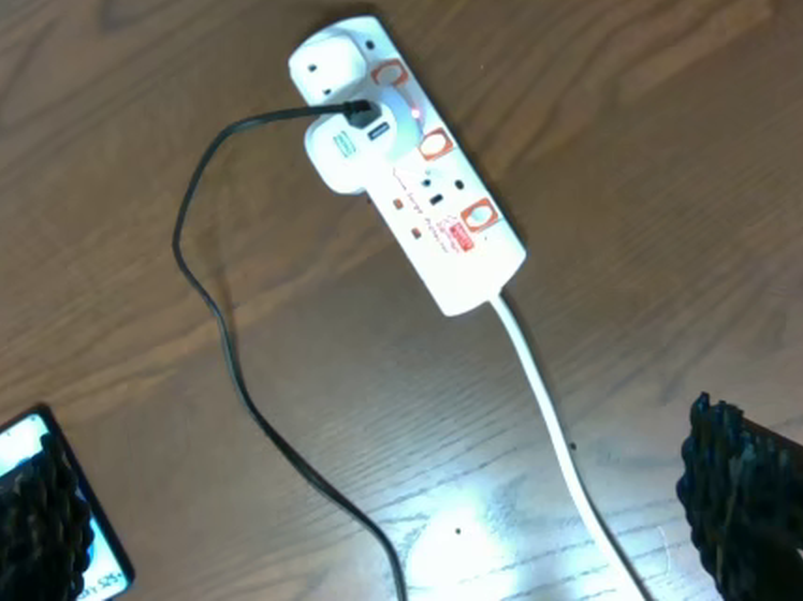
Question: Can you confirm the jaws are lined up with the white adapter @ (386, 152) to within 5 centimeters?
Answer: yes

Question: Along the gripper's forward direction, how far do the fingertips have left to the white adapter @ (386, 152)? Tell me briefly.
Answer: Roughly 28.4 centimeters ahead of the tips.

